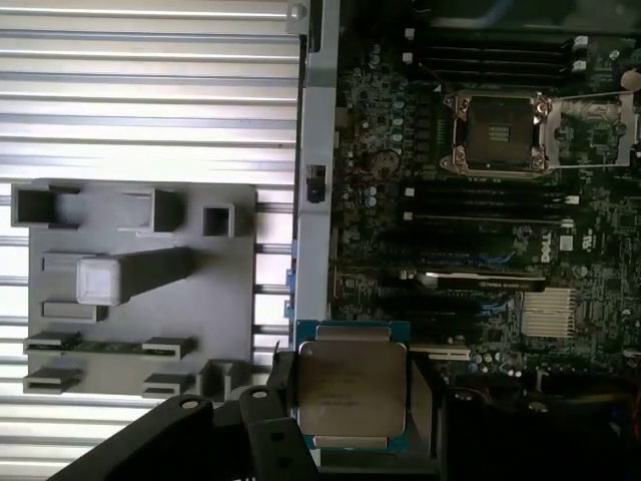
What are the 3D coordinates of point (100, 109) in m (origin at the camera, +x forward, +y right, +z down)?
(0.379, -0.214, -0.131)

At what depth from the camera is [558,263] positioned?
1.177 feet

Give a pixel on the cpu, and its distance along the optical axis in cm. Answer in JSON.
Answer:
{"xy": [351, 392], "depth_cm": 15.6}

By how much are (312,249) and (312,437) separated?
0.09 metres

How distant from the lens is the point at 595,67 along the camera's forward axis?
350 millimetres

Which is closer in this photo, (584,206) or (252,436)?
(252,436)

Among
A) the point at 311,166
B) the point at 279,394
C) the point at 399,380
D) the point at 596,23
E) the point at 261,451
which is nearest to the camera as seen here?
the point at 261,451

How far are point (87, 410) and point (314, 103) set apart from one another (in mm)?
386

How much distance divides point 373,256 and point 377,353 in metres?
0.21

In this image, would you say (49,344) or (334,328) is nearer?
(334,328)

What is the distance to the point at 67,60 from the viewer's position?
1.239 feet

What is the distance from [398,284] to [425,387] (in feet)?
0.77

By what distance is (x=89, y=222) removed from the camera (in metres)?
0.38

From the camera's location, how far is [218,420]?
10.6 cm

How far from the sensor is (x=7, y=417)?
396 mm

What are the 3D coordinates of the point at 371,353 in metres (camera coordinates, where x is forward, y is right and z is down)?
(0.155, 0.019, 0.042)

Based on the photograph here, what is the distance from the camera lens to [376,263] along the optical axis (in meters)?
0.36

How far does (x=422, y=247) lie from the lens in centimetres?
35.8
